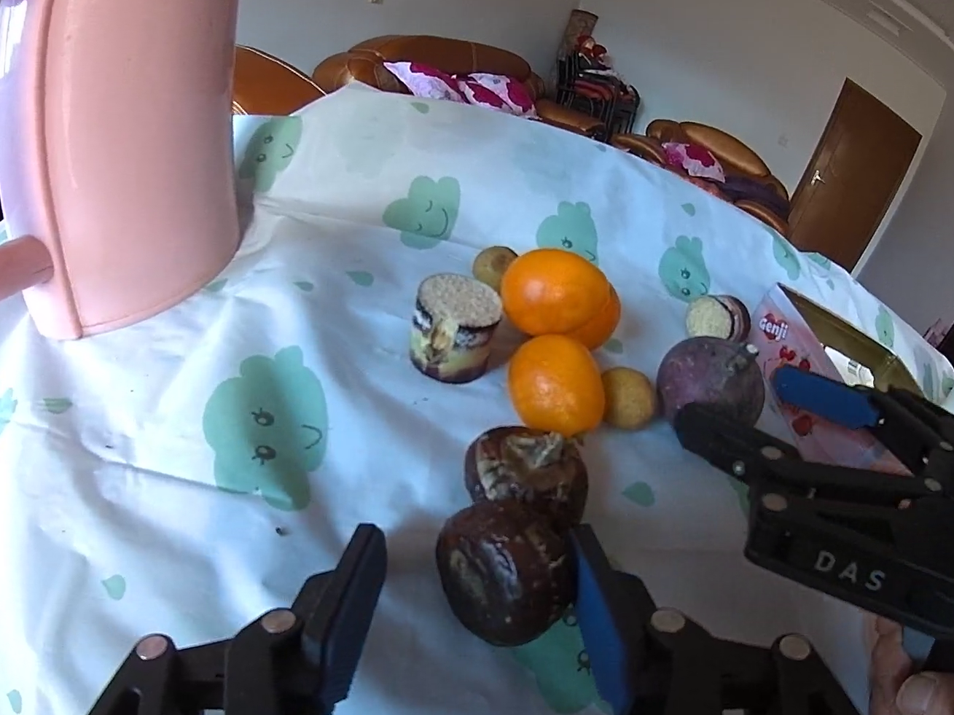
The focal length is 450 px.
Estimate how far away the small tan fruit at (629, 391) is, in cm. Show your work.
Real span ~ 2.4 cm
Endpoints: (628, 368), (631, 429)
Span in pixels = sqrt((631 - 628)**2 + (429 - 368)**2) = 61 px
Depth = focal length * real span / span in pixels = 450 * 2.4 / 61 = 17.7 cm
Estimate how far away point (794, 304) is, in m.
0.256
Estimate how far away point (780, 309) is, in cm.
22.5
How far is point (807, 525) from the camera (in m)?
0.086
